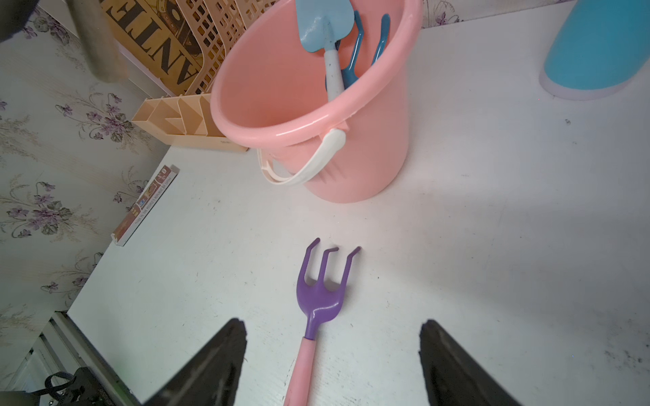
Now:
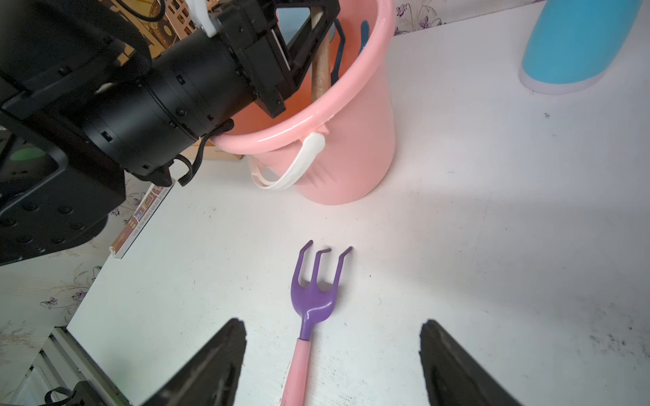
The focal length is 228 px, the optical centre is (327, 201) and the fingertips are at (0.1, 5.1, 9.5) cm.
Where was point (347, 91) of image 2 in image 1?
[371, 88]
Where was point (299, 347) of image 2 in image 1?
[304, 346]
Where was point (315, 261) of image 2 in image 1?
[322, 260]
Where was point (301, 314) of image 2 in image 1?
[307, 313]
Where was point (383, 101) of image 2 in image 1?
[403, 99]
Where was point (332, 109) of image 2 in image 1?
[355, 105]
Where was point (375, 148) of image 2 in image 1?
[390, 147]
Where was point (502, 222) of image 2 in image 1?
[517, 229]
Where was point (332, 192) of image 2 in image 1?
[342, 190]
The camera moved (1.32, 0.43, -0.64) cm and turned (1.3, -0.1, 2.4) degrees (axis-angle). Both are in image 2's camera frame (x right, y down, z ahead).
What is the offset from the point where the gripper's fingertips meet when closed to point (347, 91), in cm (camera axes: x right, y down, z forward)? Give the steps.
Match in image 1: (371, 88)
Lens distortion: small
Corrected for the turn = (371, 88) rotated by (-1.3, 0.1, -2.4) degrees = (366, 93)
Parallax in x = 366 - 347 = 19 px
Pixels from centre = 366 - 327 = 39 px
Depth = (focal length × move right - pixels from centre × move ahead) / parallax = (228 × 1.32 - 39 × (-0.64)) / 19 = (300.96 - (-24.96)) / 19 = 325.92 / 19 = 17.2 cm
Right of the camera ≈ 1.5 cm
Down from the camera ≈ -7.7 cm
Offset = (right, down, depth) - fingertips = (1.5, -7.7, 17.2) - (0.1, 5.1, 9.5) = (1.4, -12.8, 7.7) cm
Between the fingers? no
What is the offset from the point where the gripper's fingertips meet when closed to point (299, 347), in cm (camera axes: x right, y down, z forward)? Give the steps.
Match in image 1: (304, 346)
Lens distortion: small
Corrected for the turn = (304, 346) rotated by (-1.3, 0.1, -2.4) degrees = (310, 354)
Parallax in x = 310 - 299 = 11 px
Pixels from centre = 310 - 327 = -17 px
Depth = (focal length × move right - pixels from centre × move ahead) / parallax = (228 × 1.32 - (-17) × (-0.64)) / 11 = (300.96 - 10.88) / 11 = 290.08 / 11 = 26.4 cm
Right of the camera ≈ -3.2 cm
Down from the camera ≈ 15.8 cm
Offset = (right, down, depth) - fingertips = (-3.2, 15.8, 26.4) - (0.1, 5.1, 9.5) = (-3.3, 10.7, 16.9) cm
Between the fingers? no
